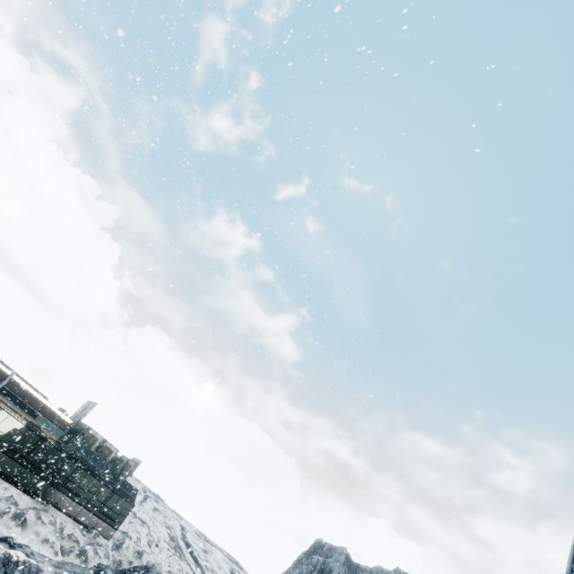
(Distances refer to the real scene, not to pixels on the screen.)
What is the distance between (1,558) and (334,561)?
1251 inches

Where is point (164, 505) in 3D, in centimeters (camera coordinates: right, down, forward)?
(-2111, 3767, 4950)

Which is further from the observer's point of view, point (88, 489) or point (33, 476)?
point (88, 489)

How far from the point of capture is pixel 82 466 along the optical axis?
22422 mm

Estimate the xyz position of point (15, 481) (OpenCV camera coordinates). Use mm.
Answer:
(-18655, 13352, 19734)

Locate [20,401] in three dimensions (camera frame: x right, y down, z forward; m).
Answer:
(-23.61, 10.12, 25.39)

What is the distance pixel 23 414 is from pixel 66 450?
13.3 ft

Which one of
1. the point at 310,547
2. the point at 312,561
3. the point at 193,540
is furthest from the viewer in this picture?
the point at 193,540

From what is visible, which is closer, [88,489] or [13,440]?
[13,440]

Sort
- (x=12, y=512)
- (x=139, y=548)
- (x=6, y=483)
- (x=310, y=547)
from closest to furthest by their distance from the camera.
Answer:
(x=12, y=512)
(x=6, y=483)
(x=139, y=548)
(x=310, y=547)

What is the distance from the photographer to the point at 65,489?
21484 mm

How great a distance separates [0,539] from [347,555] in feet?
101

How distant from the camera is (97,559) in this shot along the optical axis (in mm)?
19297

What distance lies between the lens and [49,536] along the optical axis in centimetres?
1748

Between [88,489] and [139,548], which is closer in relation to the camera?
[88,489]

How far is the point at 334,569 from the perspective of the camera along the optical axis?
2831 centimetres

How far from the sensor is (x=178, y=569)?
3036 centimetres

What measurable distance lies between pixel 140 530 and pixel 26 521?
774 inches

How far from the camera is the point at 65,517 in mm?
21562

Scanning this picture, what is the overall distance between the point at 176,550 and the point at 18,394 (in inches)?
1116

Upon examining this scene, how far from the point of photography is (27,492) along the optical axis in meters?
20.0

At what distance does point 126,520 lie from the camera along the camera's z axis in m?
30.6

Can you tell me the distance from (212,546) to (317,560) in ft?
111
